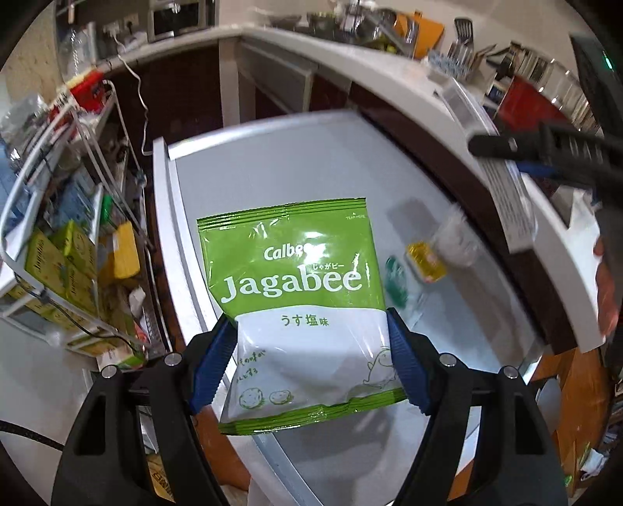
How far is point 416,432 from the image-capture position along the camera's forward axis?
0.523 feet

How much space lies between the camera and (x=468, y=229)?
29.6cm

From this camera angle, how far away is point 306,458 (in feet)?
0.47

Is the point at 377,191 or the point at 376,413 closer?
the point at 376,413

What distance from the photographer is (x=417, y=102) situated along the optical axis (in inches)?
10.68

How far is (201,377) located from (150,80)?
4.137 ft

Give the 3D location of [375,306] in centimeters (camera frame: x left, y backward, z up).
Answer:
(-3.1, -10.7, -2.4)

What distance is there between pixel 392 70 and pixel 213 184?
0.37 m

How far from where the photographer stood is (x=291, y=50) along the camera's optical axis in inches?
18.55

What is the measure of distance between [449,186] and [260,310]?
33.5 cm

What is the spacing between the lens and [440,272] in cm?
23.3

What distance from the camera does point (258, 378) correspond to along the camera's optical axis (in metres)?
0.09

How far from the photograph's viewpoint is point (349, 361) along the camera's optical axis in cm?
9.1

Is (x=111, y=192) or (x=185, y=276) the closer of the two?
(x=185, y=276)

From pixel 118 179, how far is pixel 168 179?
70.2cm

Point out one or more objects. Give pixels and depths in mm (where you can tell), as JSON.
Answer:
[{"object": "yellow packet", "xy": [426, 263], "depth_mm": 237}, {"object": "grey table", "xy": [273, 171], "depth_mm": 301}, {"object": "green-printed clear wrapper", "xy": [397, 280]}, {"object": "wire rack", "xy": [58, 218]}, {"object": "crumpled clear wrapper", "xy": [454, 241]}, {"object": "box", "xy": [514, 202]}]

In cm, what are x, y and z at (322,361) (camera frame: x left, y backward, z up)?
(-0.5, -9.0, -4.3)

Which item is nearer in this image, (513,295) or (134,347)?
(513,295)
